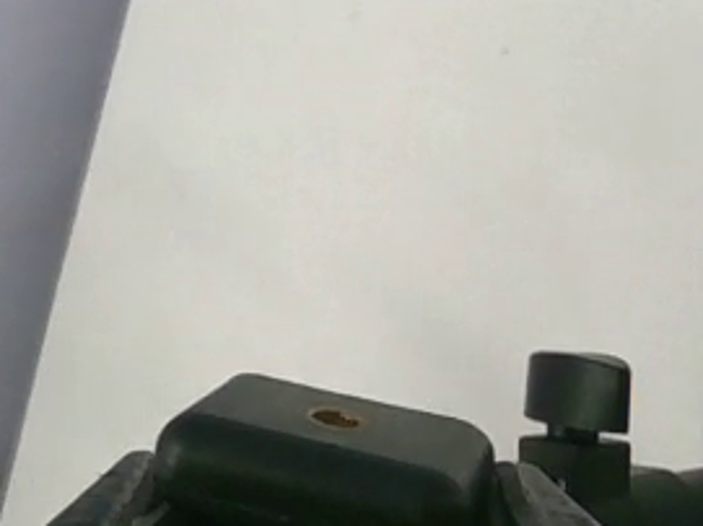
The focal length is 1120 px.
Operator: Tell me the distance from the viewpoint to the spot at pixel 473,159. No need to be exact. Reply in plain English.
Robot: The camera sees the spot at pixel 473,159 at a depth of 427 millimetres.
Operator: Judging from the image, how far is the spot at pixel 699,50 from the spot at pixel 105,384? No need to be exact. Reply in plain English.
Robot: The segment joining the spot at pixel 699,50 and the spot at pixel 105,384 has a length of 386 millimetres.
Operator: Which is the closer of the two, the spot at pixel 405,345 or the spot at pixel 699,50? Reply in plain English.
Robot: Of the two, the spot at pixel 405,345 and the spot at pixel 699,50, the one nearest the camera is the spot at pixel 699,50.
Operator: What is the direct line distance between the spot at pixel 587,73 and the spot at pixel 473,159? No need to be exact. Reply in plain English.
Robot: The segment joining the spot at pixel 587,73 and the spot at pixel 473,159 has a length of 57 millimetres.
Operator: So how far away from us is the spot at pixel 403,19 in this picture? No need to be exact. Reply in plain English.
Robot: Relative to the camera, the spot at pixel 403,19 sits at a depth of 464 millimetres.
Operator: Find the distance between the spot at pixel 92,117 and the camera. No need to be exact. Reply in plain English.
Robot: The picture puts the spot at pixel 92,117 at a depth of 711 millimetres.
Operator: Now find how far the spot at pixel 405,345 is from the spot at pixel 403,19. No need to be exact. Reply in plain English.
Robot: The real-world distance between the spot at pixel 403,19 and the spot at pixel 405,345 is approximately 134 millimetres.
